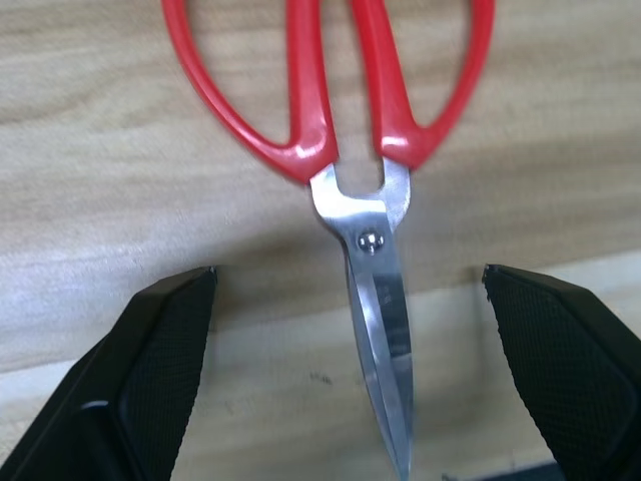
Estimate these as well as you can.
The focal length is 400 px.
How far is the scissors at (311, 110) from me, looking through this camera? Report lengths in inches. 3.8
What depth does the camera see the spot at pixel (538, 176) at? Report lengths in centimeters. 11.1
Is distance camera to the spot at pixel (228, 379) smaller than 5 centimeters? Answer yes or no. no
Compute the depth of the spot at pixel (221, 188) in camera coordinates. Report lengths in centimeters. 10.2
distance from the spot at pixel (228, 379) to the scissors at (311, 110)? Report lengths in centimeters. 7.3
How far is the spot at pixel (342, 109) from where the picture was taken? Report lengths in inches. 4.1
